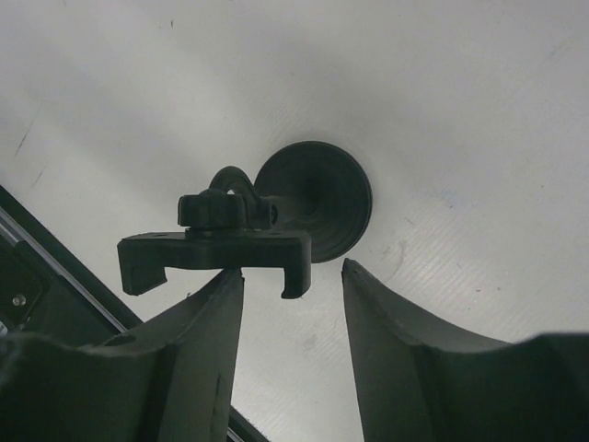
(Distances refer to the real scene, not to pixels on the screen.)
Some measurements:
**How much distance lies between the spot at pixel <320, 406> and the spot at pixel <312, 412>, point to point?**
1.2 cm

**How far does the camera sit from the spot at pixel <91, 337>?**
40.8 cm

**What's the range from the camera to the spot at pixel <320, 406>?**
35.6 cm

**Who's farther from the camera here, the spot at pixel <452, 155> or the spot at pixel <109, 91>?**
the spot at pixel <109, 91>

**Could you work out the distance between the spot at pixel <109, 91> and the spot at pixel <521, 62>?**
38.8 cm

**Give me the depth of the spot at pixel <312, 412>.**
35.9 cm

**Compute the depth of the spot at pixel <521, 62> in camera coordinates.**
28.7 cm

**What's the straight distance from the spot at pixel <431, 133> over to the spot at pixel <452, 155>?**
2.6 cm

